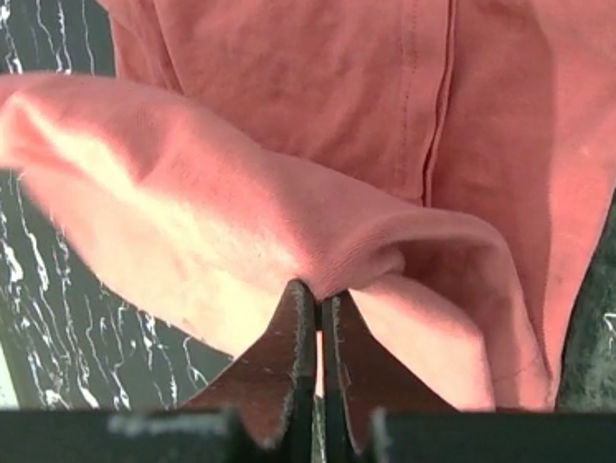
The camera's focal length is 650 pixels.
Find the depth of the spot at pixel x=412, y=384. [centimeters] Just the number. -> 8.7
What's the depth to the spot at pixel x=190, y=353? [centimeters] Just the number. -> 44.8
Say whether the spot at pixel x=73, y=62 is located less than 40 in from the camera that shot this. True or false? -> True
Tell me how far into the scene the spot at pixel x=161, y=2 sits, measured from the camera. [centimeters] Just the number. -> 32.2
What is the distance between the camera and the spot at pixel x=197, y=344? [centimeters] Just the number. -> 44.0
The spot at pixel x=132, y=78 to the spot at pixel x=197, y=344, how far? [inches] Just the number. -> 7.1
